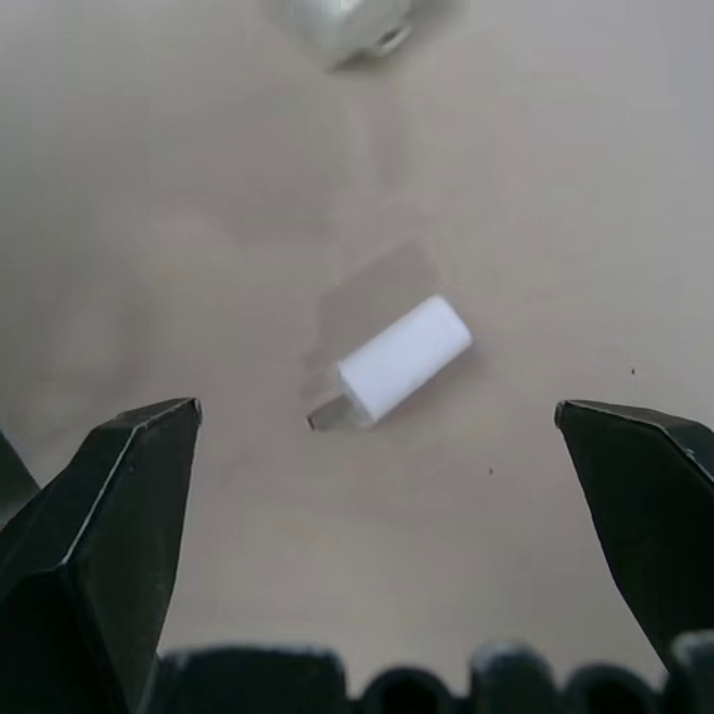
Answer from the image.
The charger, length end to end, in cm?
6.6
